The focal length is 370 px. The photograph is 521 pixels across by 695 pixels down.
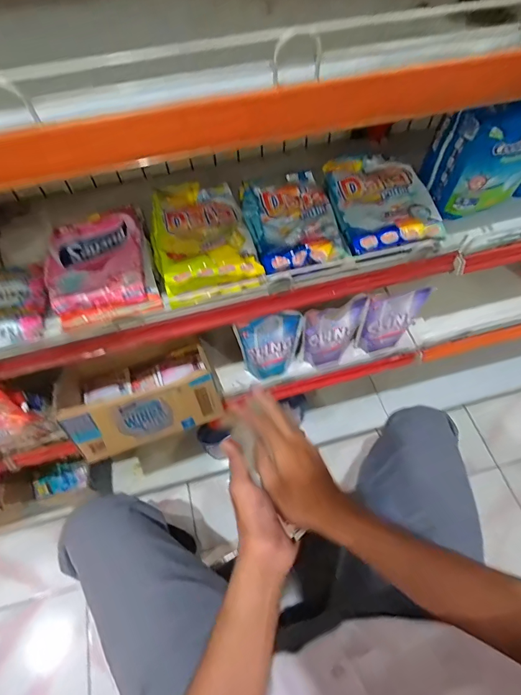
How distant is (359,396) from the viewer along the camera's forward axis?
109.0 cm

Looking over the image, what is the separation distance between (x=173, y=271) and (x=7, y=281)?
0.273 metres

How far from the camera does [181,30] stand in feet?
1.439

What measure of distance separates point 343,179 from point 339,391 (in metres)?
0.626

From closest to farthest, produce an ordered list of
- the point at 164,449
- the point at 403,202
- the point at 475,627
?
the point at 475,627
the point at 403,202
the point at 164,449

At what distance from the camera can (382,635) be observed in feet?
1.158

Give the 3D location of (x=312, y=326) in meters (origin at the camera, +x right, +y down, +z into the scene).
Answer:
(0.095, -0.039, 0.682)

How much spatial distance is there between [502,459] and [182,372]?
41.40 inches

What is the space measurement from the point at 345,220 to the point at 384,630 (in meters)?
0.535

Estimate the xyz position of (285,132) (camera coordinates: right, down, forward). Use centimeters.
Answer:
(2.6, -22.5, 38.8)

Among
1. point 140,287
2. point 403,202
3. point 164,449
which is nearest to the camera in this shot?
point 140,287

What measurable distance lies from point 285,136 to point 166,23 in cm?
22.3

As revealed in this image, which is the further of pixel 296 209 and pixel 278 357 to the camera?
pixel 278 357

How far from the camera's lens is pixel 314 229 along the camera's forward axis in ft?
1.921

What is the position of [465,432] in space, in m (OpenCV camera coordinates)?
(0.628, 0.260, 1.138)

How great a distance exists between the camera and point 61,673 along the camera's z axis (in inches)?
36.20

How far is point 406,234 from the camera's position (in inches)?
22.64

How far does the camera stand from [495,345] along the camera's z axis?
1.309 meters

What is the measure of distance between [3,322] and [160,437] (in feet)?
1.862

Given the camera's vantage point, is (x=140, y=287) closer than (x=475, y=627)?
No

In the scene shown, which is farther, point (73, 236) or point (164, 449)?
point (164, 449)

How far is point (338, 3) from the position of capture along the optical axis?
40.5 centimetres

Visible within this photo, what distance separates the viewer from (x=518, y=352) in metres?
1.308
